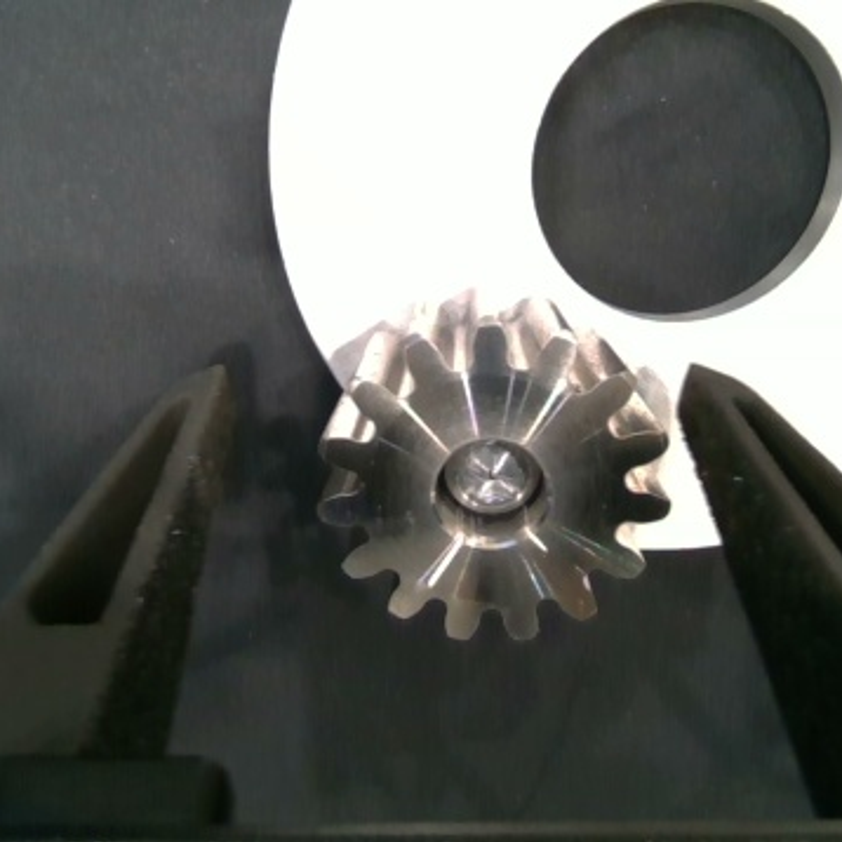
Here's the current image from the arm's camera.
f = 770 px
Edge to edge, the larger gear at pixel 497,431 spans 4.7cm.
The z-distance from the camera to the larger gear at pixel 497,431 is 10.4cm.
